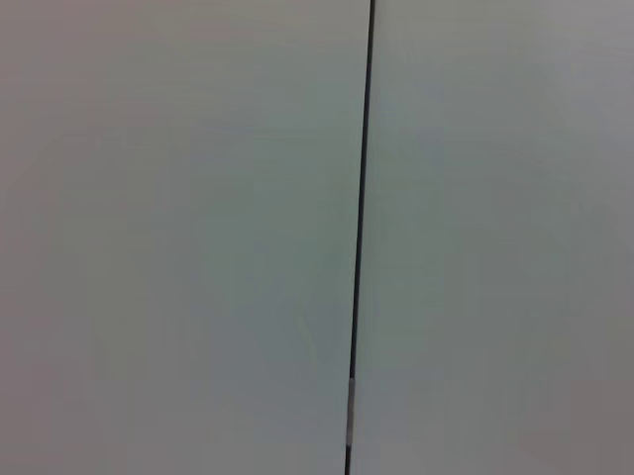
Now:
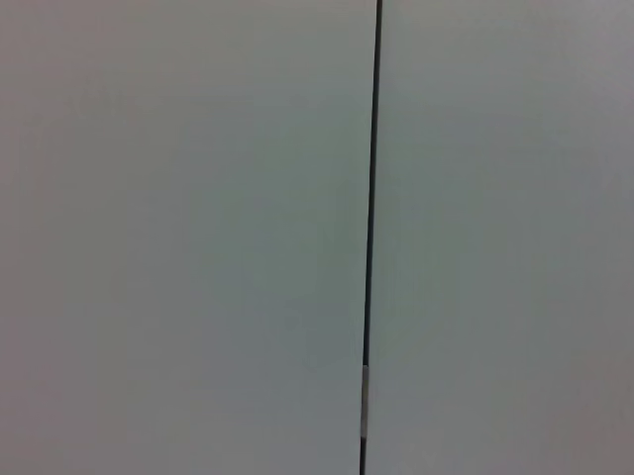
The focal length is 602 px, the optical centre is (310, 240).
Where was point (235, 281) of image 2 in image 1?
[233, 298]
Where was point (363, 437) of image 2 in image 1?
[348, 445]
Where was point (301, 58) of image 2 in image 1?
[299, 96]
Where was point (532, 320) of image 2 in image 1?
[505, 339]
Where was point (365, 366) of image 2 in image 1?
[351, 379]
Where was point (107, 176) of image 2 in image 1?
[120, 199]
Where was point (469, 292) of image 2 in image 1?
[447, 312]
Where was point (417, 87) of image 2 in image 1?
[404, 124]
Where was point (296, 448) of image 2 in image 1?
[286, 453]
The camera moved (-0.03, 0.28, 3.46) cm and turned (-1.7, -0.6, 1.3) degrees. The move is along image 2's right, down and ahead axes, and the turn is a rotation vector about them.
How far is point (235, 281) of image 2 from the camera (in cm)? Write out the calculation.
Same point in image 1: (233, 298)
Lens distortion: small
With the camera's turn undone = (233, 298) rotated by (1.7, 0.6, -1.3) degrees = (241, 282)
Disparity in x = 241 − 235 = 6 px, too small to triangulate
Depth by eye ≈ 36.2 cm
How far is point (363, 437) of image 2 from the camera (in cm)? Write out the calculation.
Same point in image 1: (348, 445)
Lens distortion: small
With the camera's turn undone = (348, 445) rotated by (1.7, 0.6, -1.3) degrees = (358, 424)
Disparity in y = 424 − 437 = -13 px
Pixels from centre = 424 − 240 = 184 px
Depth = (focal length × move down − pixels from centre × move ahead) / disparity = (602 × 0.28 − 184 × 3.46) / (-13) = (168.56 − 636.64) / (-13) = -468.08 / (-13) = 36.0 cm
